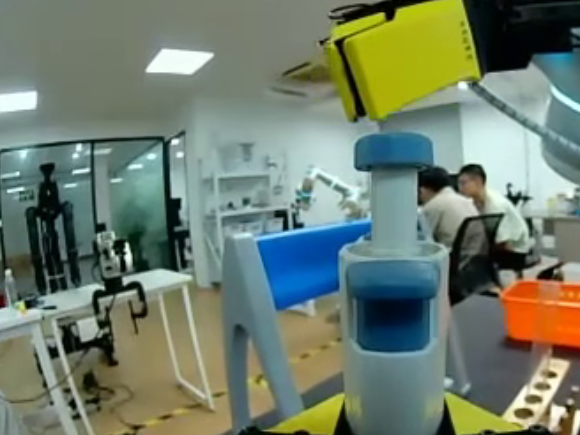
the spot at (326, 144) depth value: 612.5 cm
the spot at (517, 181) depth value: 478.5 cm
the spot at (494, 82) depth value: 428.4 cm
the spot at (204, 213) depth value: 512.6 cm
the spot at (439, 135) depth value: 576.1 cm
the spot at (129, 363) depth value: 257.9 cm
